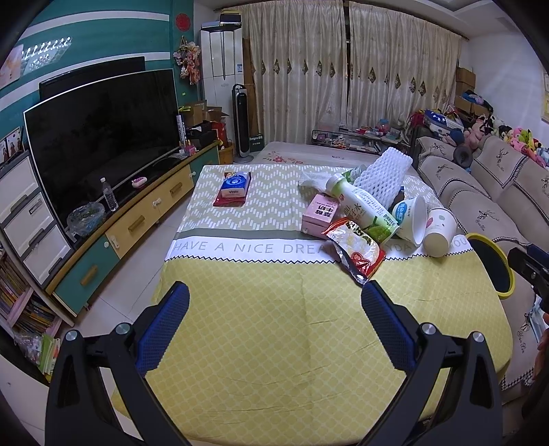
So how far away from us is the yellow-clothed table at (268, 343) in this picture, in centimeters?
Maybe 22 cm.

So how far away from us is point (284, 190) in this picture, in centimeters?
Maybe 47 cm.

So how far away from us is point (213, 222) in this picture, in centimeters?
Maybe 39 cm.

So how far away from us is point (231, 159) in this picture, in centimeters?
Maybe 233 cm.

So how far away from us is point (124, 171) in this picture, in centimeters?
Maybe 131 cm.

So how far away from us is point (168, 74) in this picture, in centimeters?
Maybe 140 cm.

